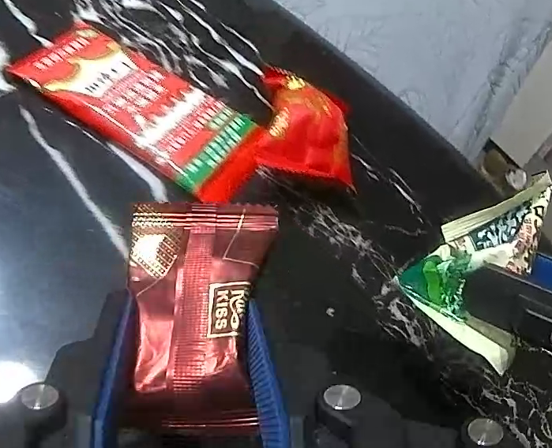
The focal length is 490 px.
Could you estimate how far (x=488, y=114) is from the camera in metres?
0.49

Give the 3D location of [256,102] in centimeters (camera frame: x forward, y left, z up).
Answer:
(26.0, 1.0, 6.6)

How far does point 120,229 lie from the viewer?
190 mm

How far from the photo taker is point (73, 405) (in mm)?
76

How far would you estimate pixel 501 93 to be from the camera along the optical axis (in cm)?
47.8

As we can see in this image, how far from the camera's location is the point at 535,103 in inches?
54.79

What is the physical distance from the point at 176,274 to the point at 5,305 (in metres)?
0.08

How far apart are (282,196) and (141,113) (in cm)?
7.7

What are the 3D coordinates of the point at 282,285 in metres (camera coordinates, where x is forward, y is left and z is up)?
(0.200, -0.003, -0.025)

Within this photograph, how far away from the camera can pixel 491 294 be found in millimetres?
152

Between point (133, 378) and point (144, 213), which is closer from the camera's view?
point (133, 378)

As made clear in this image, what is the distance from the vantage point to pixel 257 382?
10.0cm

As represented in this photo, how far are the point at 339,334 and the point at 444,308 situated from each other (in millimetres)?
48

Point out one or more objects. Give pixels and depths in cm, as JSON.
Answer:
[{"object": "dark red snack packet", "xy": [197, 300], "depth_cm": 12.1}, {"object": "smaller puffy red packet", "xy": [300, 139], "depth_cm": 21.6}, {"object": "long red-and-green packet", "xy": [139, 106], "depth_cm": 21.7}]

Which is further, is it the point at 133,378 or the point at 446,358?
the point at 446,358

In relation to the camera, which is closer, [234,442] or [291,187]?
[234,442]

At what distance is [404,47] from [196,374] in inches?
18.95

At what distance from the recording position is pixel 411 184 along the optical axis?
262 mm
